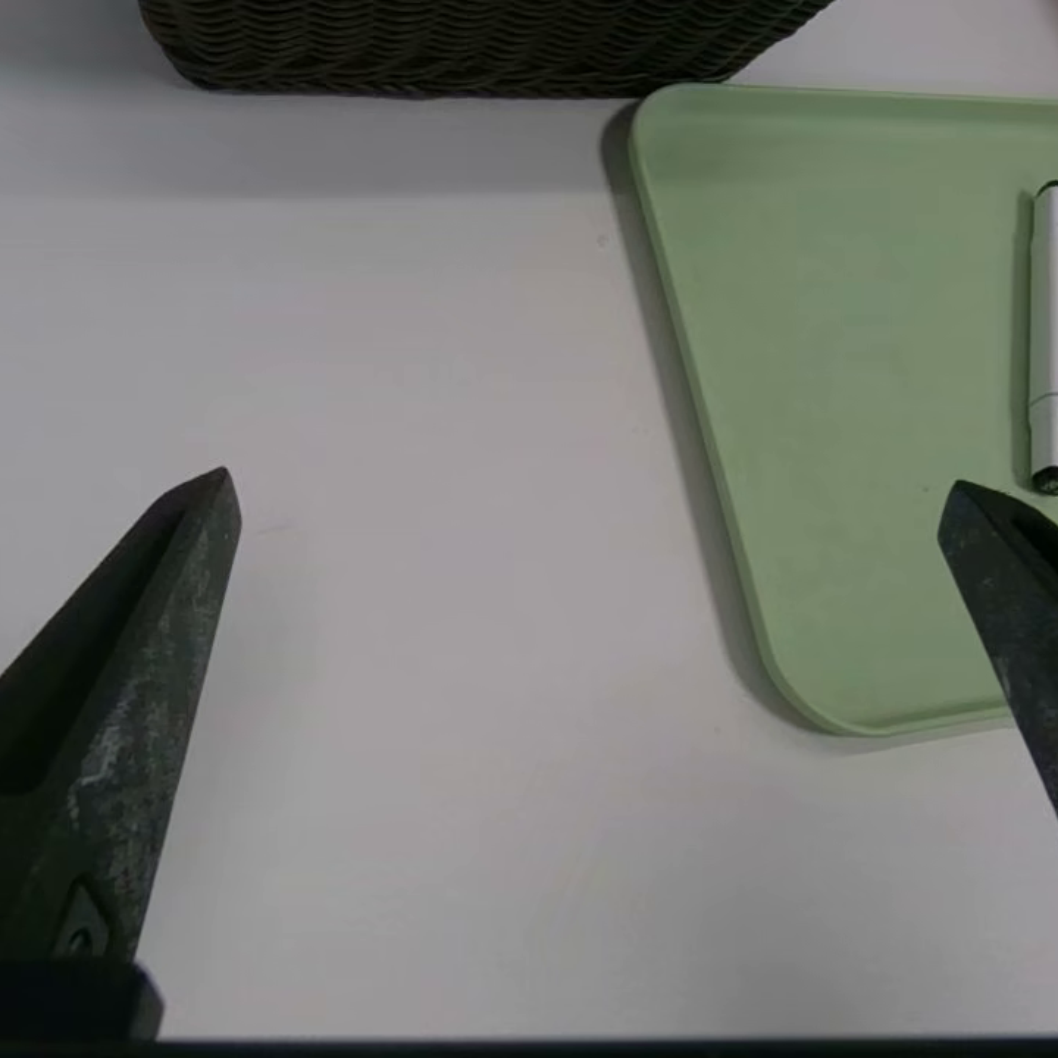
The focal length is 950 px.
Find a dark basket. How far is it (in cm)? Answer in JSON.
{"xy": [250, 46], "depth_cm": 32.4}
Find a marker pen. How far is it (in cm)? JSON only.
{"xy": [1052, 215], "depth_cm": 40.3}
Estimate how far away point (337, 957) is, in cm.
25.0
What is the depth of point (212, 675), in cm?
27.1
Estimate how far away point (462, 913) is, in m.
0.261
